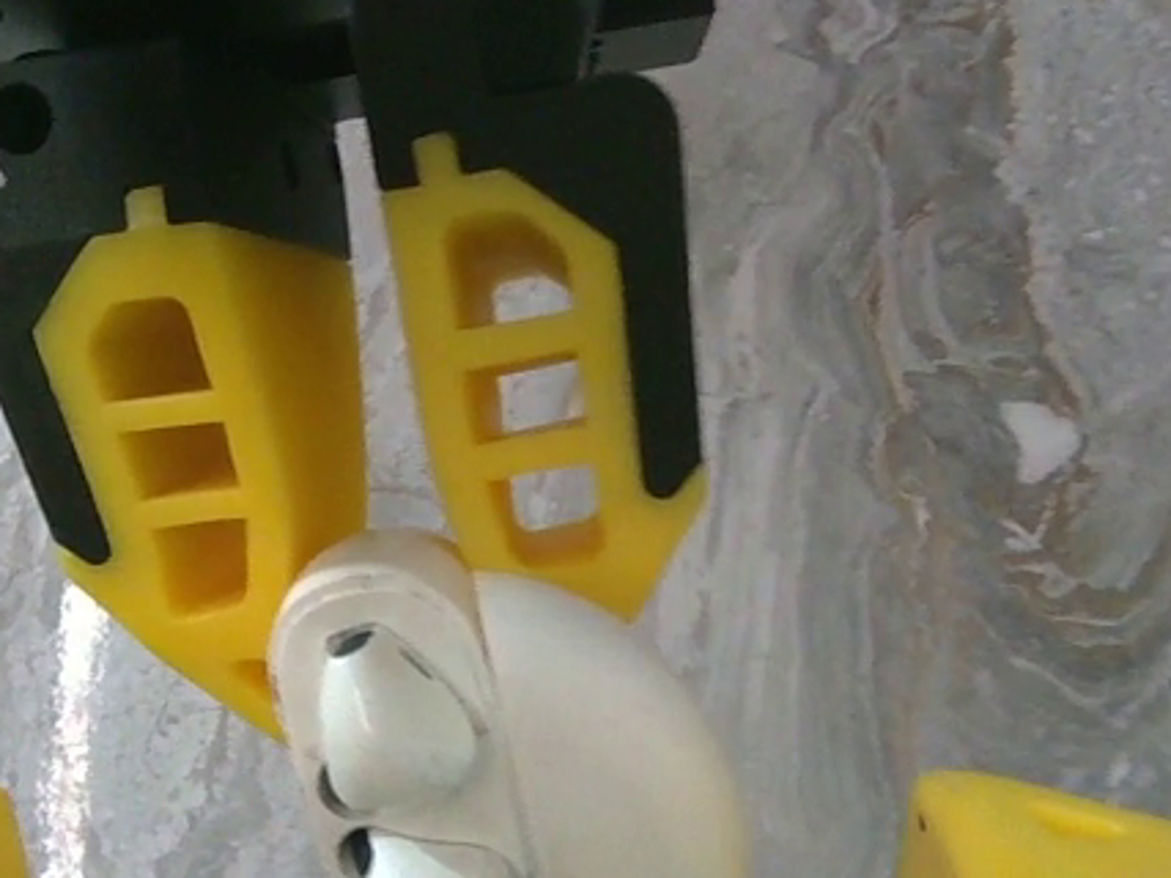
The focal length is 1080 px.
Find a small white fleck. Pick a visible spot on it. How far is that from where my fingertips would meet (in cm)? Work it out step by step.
Where the fingertips would meet: at (463, 831), depth ≈ 9.4 cm
Small white fleck: at (1046, 437), depth ≈ 25.8 cm
Ahead = object depth − fingertip depth = 25.8 − 9.4 = 16.4 cm
Right of the fingertips ≈ 14.3 cm
Down from the fingertips ≈ -3.2 cm
Distance = √(ahead² + right² + down²) = √(16.4² + 14.3² + (-3.2)²) = 22.0 cm
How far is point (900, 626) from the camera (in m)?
0.240
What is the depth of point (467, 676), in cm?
8.5
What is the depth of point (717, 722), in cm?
23.4
